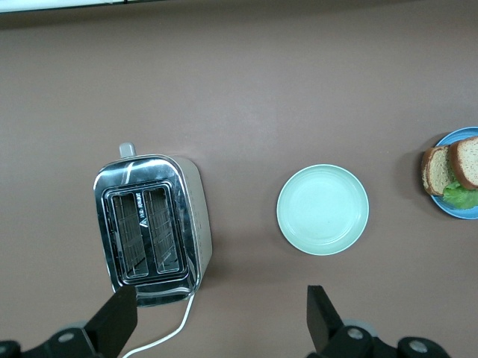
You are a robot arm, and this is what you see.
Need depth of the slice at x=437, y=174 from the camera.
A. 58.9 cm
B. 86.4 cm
A.
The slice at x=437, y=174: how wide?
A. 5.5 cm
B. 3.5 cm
A.
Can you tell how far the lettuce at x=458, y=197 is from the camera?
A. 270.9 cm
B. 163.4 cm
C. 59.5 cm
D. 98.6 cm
C.
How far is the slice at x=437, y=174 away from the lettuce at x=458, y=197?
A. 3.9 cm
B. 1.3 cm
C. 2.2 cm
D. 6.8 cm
D.
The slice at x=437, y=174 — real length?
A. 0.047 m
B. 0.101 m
B.
